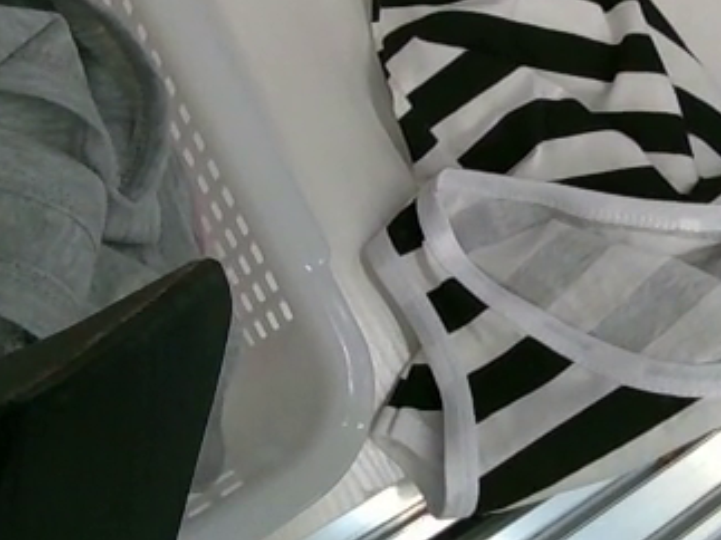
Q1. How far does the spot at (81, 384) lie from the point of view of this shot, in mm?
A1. The spot at (81, 384) sits about 103 millimetres away.

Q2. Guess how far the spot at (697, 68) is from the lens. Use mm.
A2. Estimated at 415 millimetres.

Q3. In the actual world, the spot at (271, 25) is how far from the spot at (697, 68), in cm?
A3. Estimated: 21.1 centimetres.

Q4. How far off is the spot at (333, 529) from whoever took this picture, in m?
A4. Close to 0.370 metres.

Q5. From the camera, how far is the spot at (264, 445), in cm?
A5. 28.5 centimetres or so.

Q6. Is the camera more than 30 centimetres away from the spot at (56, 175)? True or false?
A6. false

